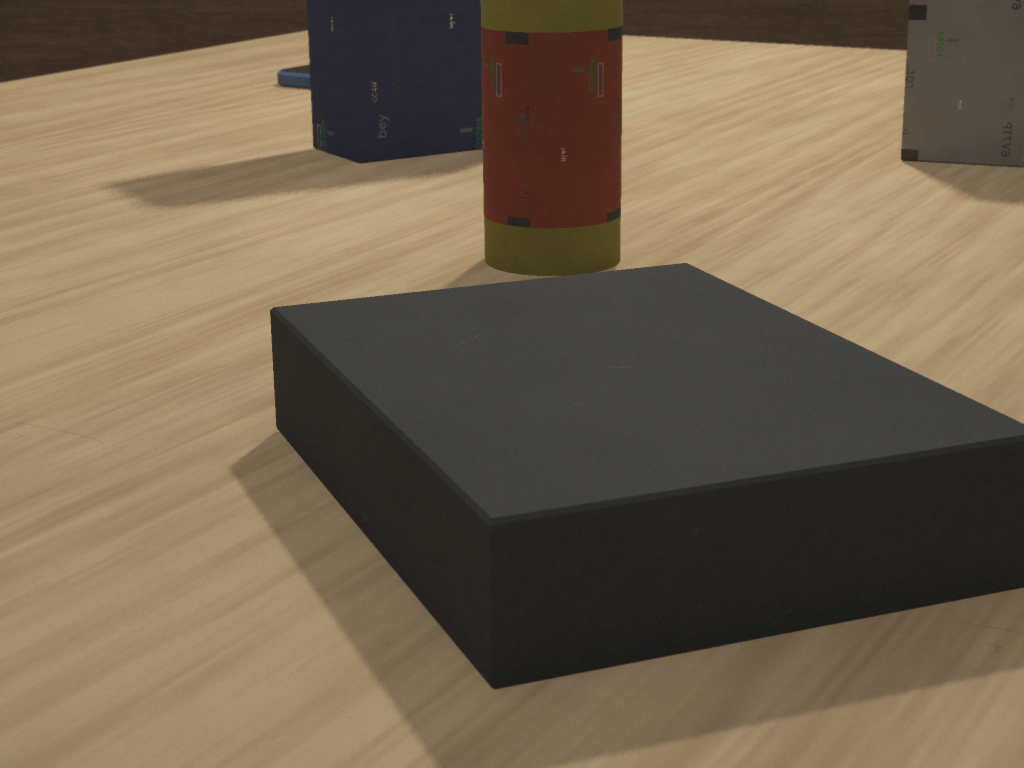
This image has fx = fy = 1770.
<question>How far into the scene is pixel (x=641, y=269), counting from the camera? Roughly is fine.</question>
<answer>About 0.43 m</answer>
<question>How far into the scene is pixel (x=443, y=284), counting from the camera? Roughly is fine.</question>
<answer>About 0.53 m</answer>
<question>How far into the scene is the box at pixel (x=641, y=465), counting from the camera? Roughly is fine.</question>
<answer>About 0.30 m</answer>
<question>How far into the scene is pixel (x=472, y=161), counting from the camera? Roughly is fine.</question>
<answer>About 0.73 m</answer>
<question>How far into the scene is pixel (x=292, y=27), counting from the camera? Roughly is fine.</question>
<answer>About 3.18 m</answer>
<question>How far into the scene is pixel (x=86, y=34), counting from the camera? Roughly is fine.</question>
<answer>About 3.18 m</answer>
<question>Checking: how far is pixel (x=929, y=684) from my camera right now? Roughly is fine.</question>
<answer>About 0.28 m</answer>
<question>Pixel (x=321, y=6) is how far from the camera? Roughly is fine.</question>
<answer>About 0.73 m</answer>
